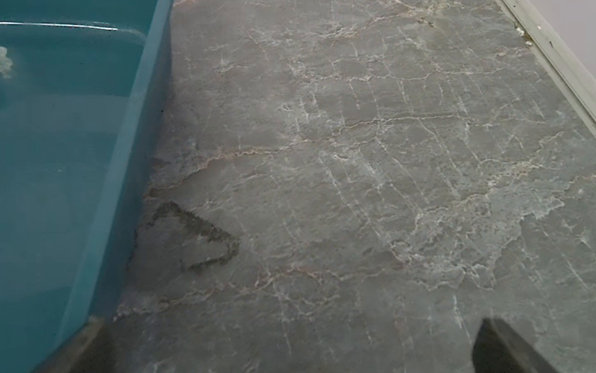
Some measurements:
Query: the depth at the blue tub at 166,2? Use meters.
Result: The distance from the camera to the blue tub at 166,2 is 0.169 meters.
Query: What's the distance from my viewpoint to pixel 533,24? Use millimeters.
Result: Pixel 533,24 is at a depth of 310 millimeters.
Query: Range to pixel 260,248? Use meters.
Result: The distance from the camera to pixel 260,248 is 0.192 meters.
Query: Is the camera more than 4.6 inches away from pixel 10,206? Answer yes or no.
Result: yes
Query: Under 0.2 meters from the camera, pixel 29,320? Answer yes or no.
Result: yes
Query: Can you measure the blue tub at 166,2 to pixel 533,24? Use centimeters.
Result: The Euclidean distance from the blue tub at 166,2 to pixel 533,24 measures 28.0 centimeters.
